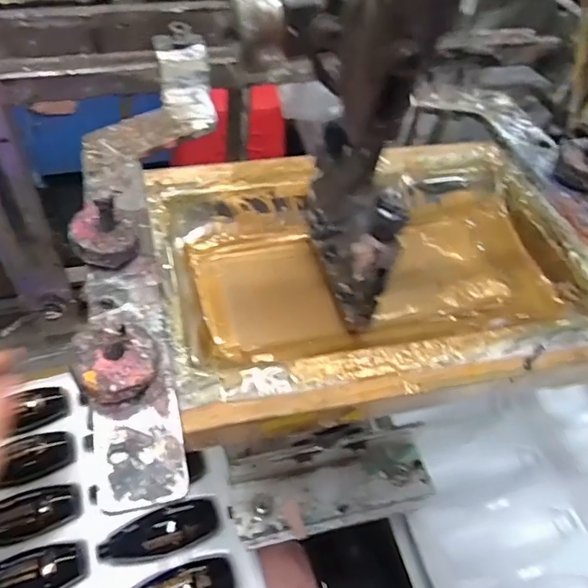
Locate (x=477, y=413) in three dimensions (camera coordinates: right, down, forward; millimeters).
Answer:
(164, 108, 465)

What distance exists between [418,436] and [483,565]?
0.11m

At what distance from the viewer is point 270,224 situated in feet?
0.95

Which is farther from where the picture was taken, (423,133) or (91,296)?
(423,133)

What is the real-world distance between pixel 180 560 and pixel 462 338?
0.33 m

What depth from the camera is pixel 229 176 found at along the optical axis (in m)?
0.29

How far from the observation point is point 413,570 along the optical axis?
1.299ft

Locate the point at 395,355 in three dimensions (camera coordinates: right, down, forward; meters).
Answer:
(0.044, 0.027, 0.224)

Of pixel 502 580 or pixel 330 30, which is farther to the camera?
pixel 502 580

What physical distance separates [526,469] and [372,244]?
1.074ft

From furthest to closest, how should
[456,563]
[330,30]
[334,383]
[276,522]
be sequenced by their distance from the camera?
[456,563], [276,522], [334,383], [330,30]

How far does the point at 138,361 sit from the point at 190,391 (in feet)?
0.09

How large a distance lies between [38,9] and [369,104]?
0.799 ft

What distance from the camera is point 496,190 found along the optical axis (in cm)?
32.7

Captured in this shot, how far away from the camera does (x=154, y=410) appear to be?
186 millimetres

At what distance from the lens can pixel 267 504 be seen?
12.83 inches

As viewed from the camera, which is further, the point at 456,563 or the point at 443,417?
the point at 443,417

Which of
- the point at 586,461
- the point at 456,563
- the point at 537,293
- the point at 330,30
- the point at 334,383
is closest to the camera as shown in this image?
the point at 330,30

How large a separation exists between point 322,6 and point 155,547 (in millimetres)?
410

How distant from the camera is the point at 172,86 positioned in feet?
1.03

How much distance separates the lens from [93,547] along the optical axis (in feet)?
1.34

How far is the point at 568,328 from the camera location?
250 mm

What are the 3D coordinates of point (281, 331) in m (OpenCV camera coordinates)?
(-0.007, 0.019, 0.251)
